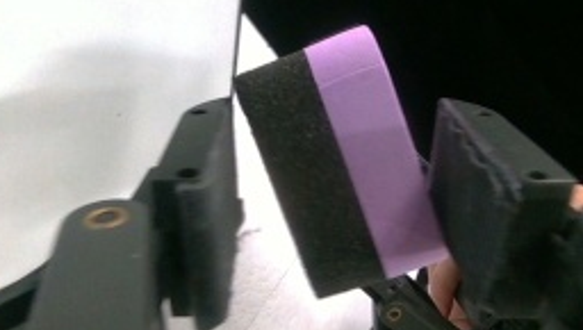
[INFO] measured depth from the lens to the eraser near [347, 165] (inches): 5
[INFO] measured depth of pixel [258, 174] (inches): 14
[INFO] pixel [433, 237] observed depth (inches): 5
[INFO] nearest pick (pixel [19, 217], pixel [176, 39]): pixel [19, 217]
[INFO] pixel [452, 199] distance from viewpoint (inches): 4
